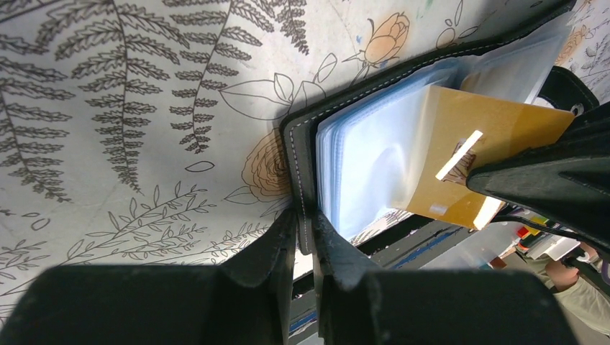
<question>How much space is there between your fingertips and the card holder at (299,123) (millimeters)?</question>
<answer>around 55 mm</answer>
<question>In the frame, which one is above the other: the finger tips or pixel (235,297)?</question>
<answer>the finger tips</answer>
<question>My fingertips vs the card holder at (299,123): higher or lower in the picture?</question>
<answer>lower</answer>
